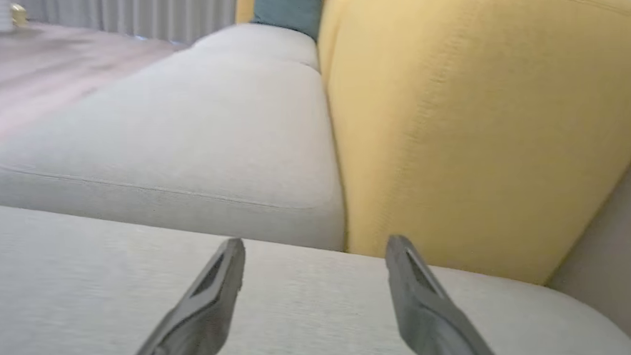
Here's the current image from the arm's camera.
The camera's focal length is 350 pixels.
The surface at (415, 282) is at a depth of 0.08 metres.
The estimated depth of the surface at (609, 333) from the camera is 0.35 metres.
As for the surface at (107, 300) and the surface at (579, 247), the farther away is the surface at (579, 247).
